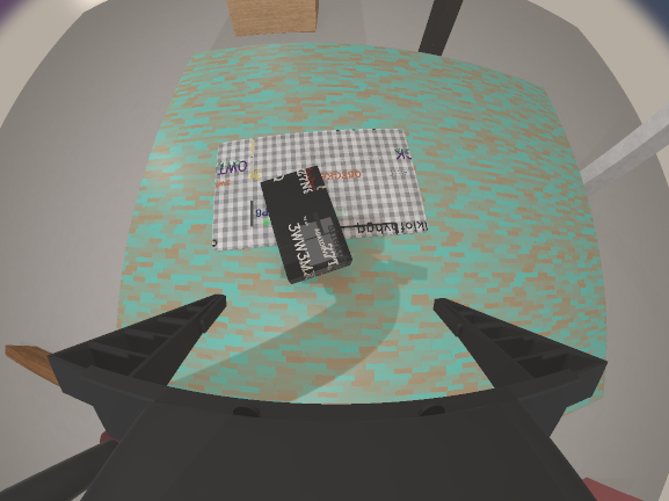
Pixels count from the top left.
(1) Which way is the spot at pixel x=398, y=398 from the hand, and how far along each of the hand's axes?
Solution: Approximately 10.9 centimetres to the right, 25.5 centimetres down and 20.9 centimetres forward.
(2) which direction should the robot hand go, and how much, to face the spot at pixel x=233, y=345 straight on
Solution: 14.4 centimetres to the left and 17.8 centimetres down to line up with the spot at pixel x=233, y=345.
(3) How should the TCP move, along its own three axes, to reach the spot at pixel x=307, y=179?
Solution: 2.9 centimetres to the left, 6.7 centimetres up and 32.1 centimetres forward in the gripper frame.
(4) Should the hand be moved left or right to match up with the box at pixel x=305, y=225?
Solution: Going by the photo, left.
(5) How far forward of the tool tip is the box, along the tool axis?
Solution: Looks like 28.7 centimetres.
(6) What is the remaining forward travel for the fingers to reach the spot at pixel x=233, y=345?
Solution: About 24.5 centimetres along the axis.
